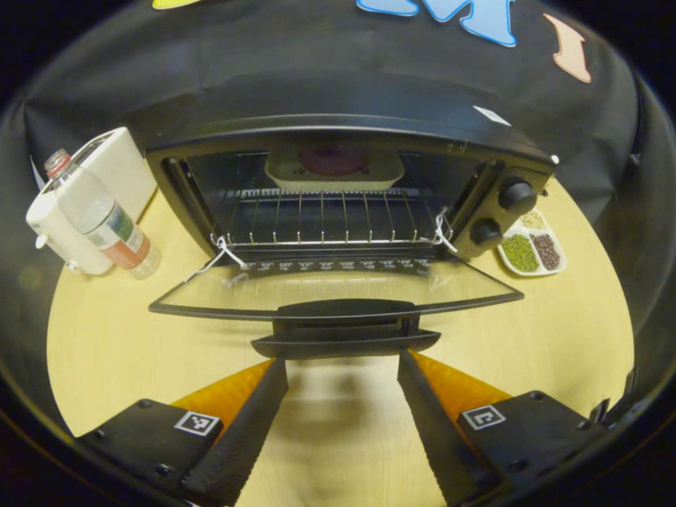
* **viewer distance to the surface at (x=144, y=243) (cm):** 24
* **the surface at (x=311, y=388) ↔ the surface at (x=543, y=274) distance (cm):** 34
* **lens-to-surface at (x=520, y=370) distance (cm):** 20
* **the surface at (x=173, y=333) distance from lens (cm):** 22
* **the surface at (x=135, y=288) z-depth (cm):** 25
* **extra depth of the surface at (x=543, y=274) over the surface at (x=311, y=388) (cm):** 7
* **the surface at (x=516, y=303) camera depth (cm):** 25
